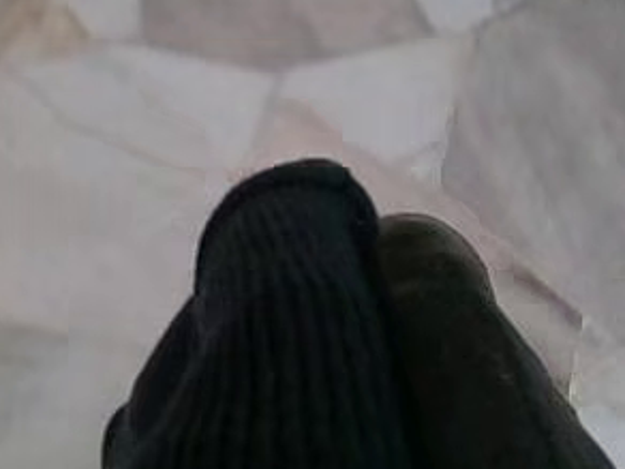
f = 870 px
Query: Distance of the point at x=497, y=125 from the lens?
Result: 32.2 in
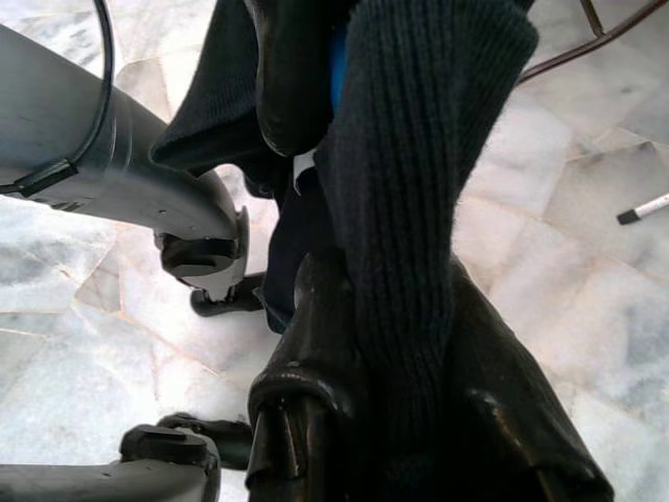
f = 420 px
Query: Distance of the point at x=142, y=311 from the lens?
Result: 31.4 in
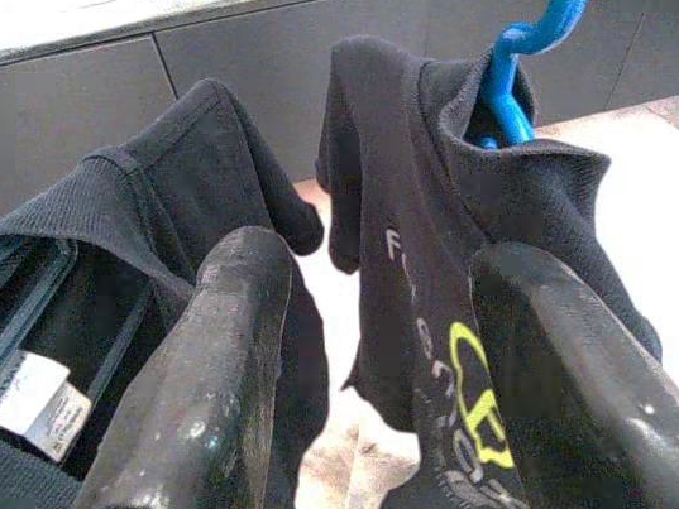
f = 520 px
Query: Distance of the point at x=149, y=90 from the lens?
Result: 26.7 in
